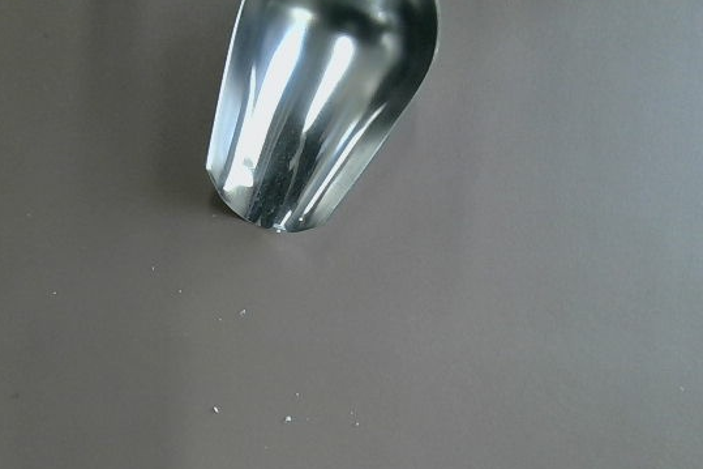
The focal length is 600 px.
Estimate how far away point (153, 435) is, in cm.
32.4
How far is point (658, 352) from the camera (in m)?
0.34
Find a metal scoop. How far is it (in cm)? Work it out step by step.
Location: (318, 102)
Edge pixels: (221, 86), (396, 122)
Apparent span = sqrt((396 - 221)^2 + (122 - 86)^2) = 179 px
True span: about 8.9 cm
Depth = focal length * true span / apparent span = 600 * 8.9 / 179 = 29.8 cm
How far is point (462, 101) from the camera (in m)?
0.33
